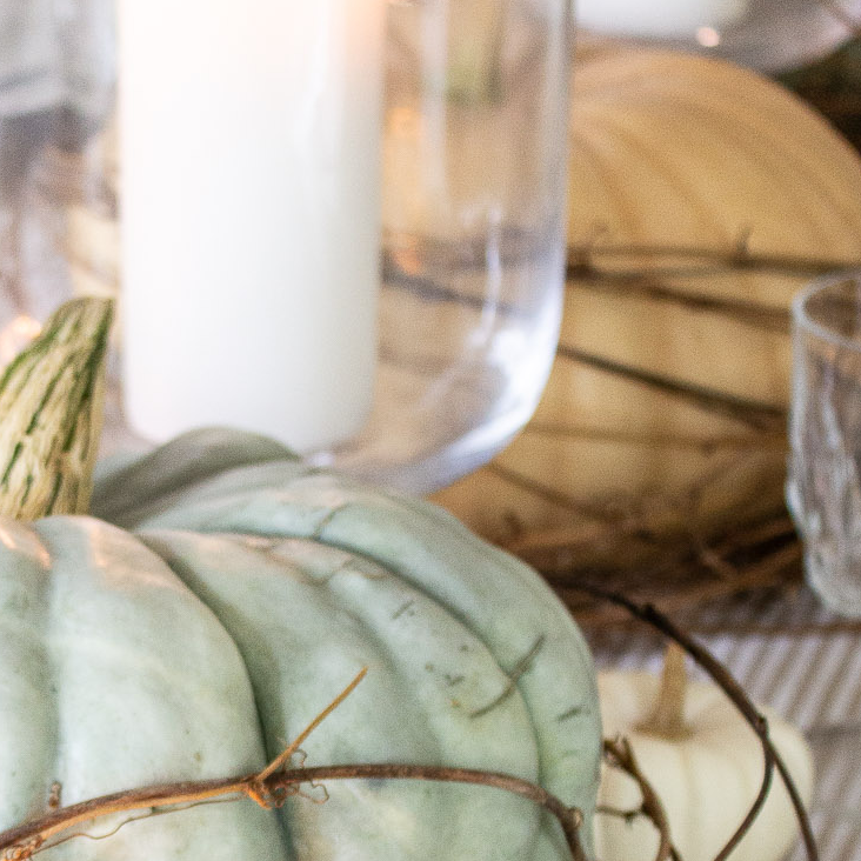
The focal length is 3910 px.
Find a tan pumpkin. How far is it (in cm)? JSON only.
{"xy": [671, 354], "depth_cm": 120.9}
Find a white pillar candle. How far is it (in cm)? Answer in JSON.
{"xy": [251, 164], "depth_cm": 103.8}
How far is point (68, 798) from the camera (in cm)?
85.5
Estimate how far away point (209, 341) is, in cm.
105.4
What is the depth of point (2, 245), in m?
1.103
